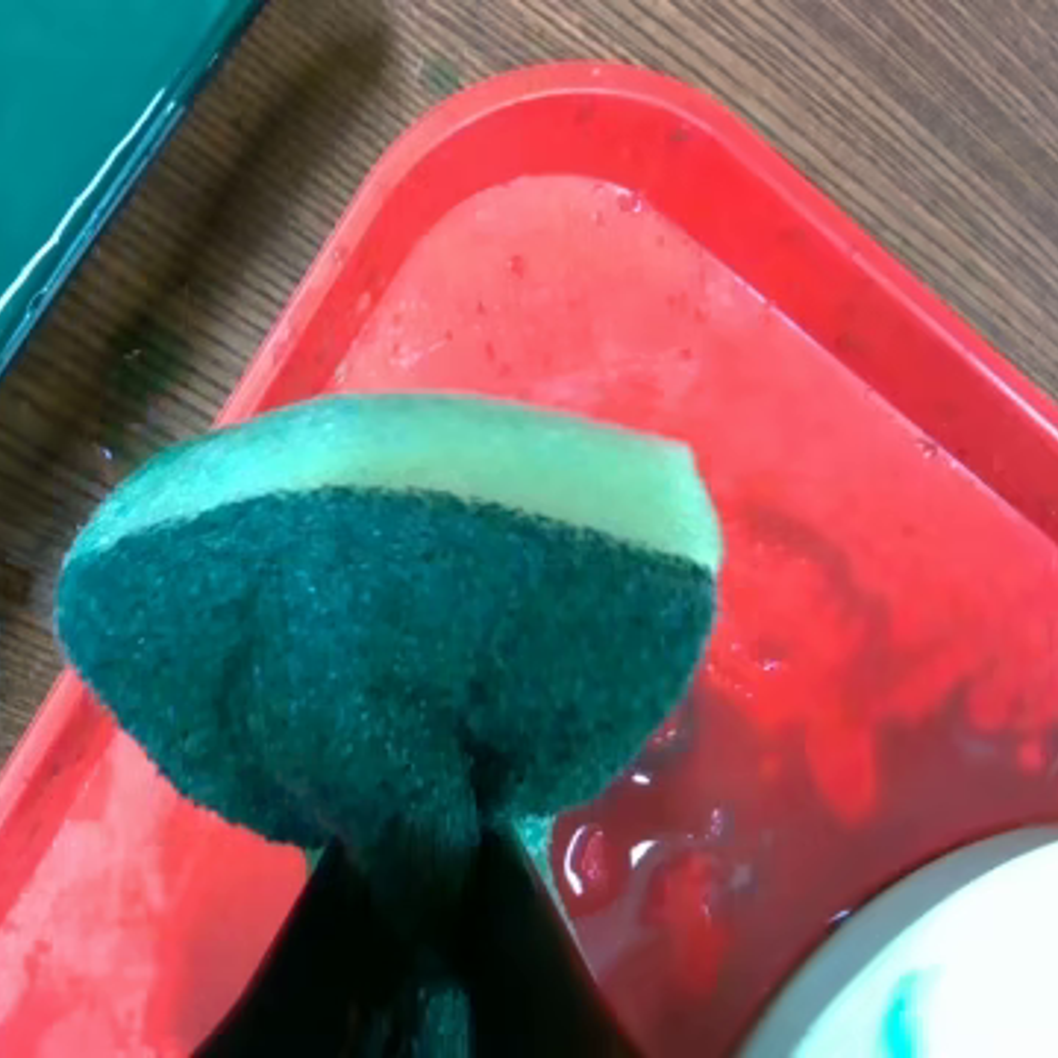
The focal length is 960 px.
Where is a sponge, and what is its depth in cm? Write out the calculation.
Pixel: (386, 589)
Endpoints: (127, 486), (606, 779)
Apparent size = sqrt((606 - 127)^2 + (779 - 486)^2) = 562 px
Real size ≈ 4.6 cm
Depth = focal length * real size / apparent size = 960 * 4.6 / 562 = 7.9 cm
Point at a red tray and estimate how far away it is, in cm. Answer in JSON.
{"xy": [1000, 656], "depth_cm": 21.3}
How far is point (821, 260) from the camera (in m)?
0.173
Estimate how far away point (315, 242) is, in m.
0.162
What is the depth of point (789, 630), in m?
0.196
